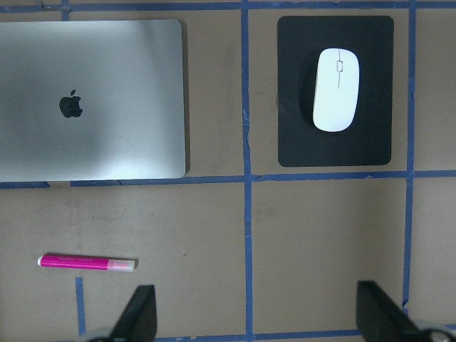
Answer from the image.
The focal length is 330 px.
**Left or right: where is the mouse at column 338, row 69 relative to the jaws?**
Right.

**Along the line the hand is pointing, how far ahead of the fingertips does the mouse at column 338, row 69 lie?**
30.4 cm.

